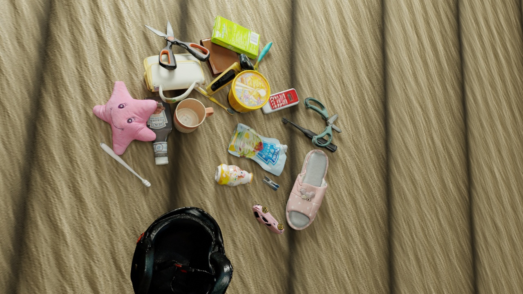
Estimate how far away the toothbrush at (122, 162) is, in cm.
105.0
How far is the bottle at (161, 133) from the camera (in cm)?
108.0
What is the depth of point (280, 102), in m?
1.222
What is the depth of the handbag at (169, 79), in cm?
106.5
